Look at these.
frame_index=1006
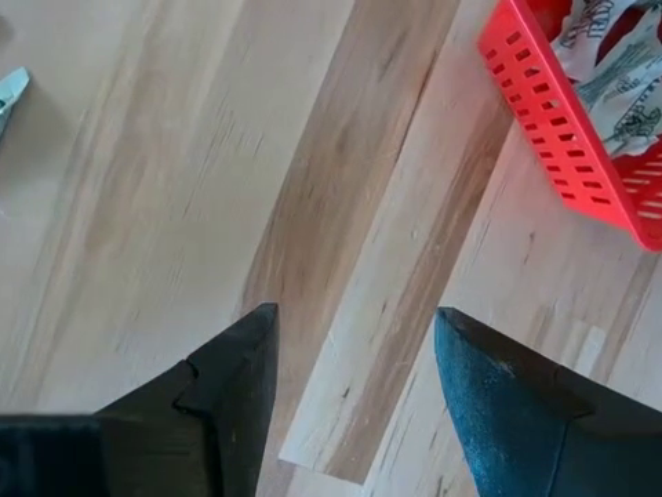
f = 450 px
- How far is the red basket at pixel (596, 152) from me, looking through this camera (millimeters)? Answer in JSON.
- {"answer_mm": 157}
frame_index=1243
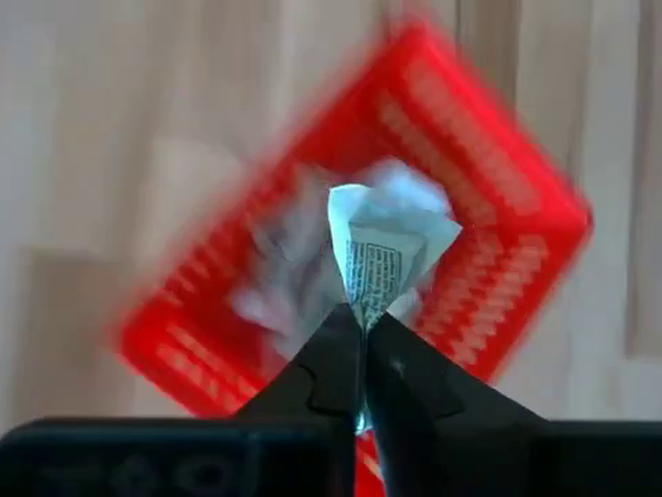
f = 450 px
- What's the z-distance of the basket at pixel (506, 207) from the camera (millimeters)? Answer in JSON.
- {"answer_mm": 202}
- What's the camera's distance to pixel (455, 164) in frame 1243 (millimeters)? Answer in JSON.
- {"answer_mm": 203}
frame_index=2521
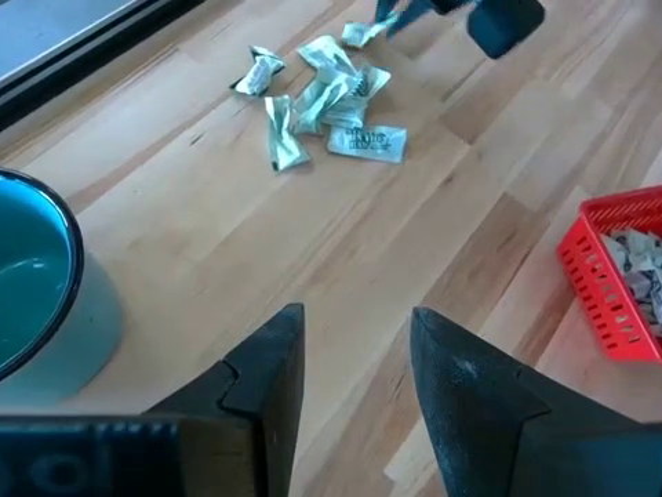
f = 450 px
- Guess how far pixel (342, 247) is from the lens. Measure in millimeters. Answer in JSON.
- {"answer_mm": 328}
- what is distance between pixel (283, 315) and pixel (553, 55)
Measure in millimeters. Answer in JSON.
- {"answer_mm": 466}
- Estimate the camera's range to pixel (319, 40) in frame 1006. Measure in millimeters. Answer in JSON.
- {"answer_mm": 197}
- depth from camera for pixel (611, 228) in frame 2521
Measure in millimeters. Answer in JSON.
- {"answer_mm": 337}
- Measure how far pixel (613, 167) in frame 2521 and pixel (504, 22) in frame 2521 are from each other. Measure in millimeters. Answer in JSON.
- {"answer_mm": 176}
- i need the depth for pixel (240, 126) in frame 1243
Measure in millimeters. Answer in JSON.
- {"answer_mm": 194}
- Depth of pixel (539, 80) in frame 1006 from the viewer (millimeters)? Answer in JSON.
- {"answer_mm": 164}
